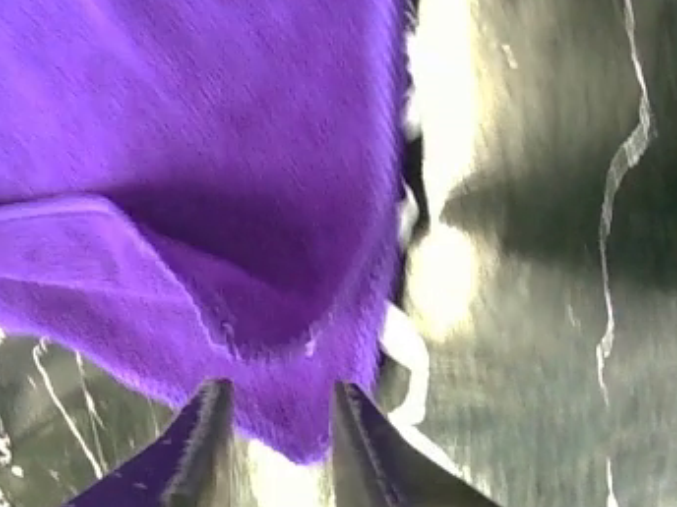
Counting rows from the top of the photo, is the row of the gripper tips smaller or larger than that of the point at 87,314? larger
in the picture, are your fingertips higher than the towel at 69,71 no
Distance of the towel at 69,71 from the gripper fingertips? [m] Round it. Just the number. 0.11
